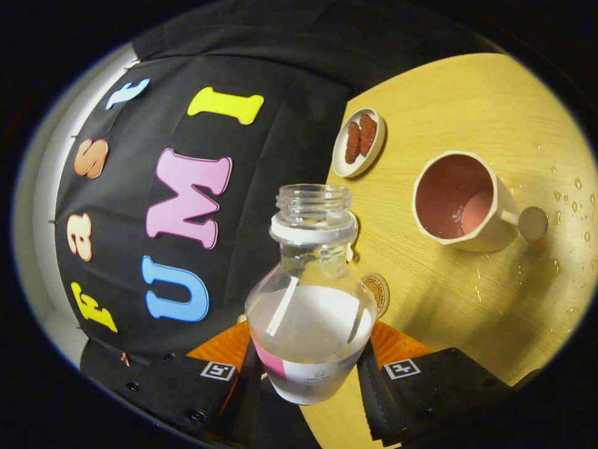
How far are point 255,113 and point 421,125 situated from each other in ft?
1.978

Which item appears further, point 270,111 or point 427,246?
point 270,111

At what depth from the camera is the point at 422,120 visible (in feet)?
0.887

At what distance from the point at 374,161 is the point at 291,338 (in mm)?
433

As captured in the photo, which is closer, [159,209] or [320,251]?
[320,251]

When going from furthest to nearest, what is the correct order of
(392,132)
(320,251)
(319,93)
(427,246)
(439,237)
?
1. (319,93)
2. (392,132)
3. (427,246)
4. (439,237)
5. (320,251)

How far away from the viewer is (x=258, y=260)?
0.720 meters

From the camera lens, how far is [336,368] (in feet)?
0.239

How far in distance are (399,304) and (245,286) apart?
0.609m

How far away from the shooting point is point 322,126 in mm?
708

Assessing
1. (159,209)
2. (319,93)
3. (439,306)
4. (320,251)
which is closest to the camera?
(320,251)

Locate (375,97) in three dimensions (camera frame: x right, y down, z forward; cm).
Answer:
(20.8, -41.8, 44.0)

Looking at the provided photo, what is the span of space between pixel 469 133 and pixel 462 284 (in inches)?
8.95

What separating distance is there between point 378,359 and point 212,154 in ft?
2.470

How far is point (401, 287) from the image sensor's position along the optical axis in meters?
0.252

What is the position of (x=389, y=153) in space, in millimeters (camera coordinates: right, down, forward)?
(179, -168, 361)

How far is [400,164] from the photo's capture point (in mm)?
324

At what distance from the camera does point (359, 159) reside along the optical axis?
1.449 feet

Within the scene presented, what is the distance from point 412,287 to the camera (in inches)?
9.19

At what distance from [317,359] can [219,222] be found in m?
0.673

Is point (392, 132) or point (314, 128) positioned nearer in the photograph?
point (392, 132)

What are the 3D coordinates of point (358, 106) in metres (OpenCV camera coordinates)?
(0.186, -0.448, 0.543)

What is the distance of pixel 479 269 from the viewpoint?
0.471 ft
